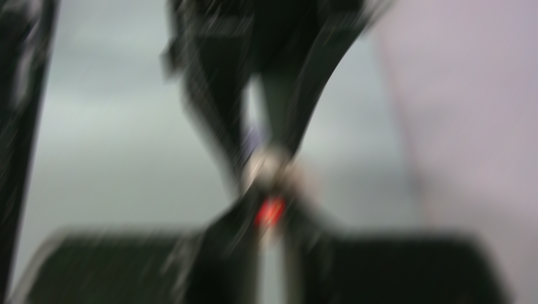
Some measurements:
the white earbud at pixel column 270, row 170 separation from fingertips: 8mm
